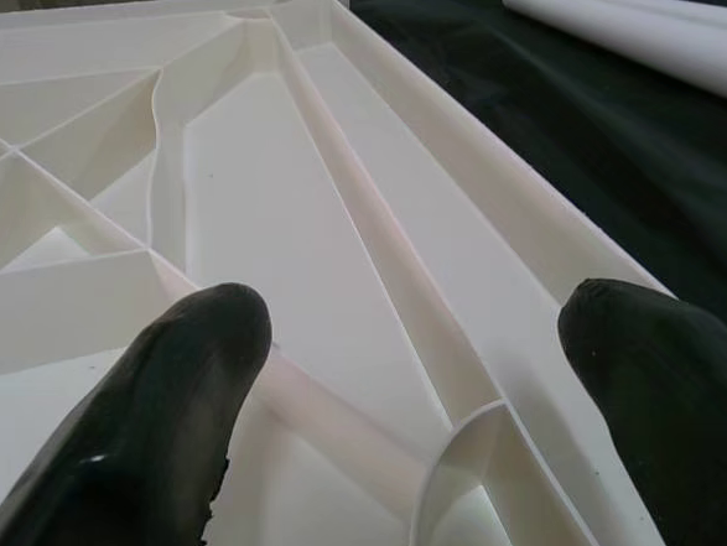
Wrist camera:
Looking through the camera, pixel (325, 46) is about 0.362m away.
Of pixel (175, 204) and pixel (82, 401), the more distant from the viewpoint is pixel (175, 204).
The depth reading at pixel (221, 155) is 0.239m.
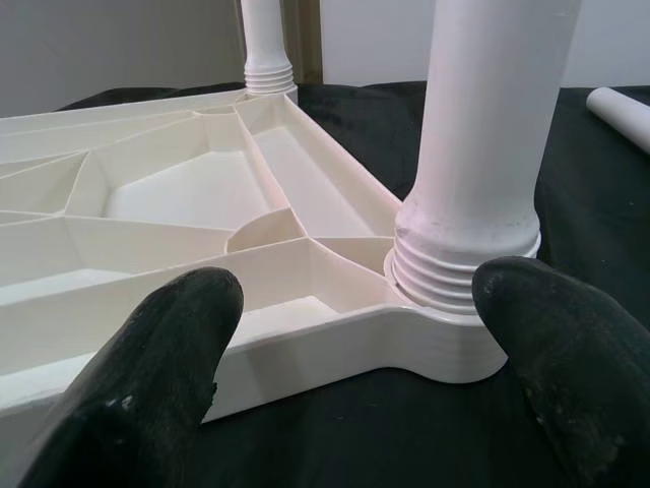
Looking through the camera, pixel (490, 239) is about 0.127m away.
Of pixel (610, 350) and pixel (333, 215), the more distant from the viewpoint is pixel (333, 215).
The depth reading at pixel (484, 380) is 0.157m.
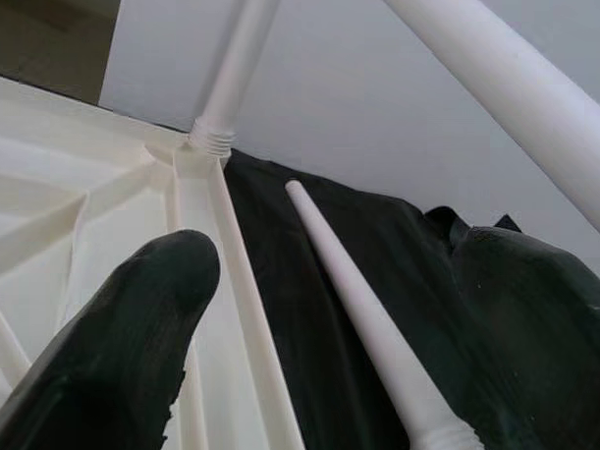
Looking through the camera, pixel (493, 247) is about 0.087m away.
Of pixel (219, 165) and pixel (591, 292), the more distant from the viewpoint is pixel (219, 165).
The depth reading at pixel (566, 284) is 0.065m.
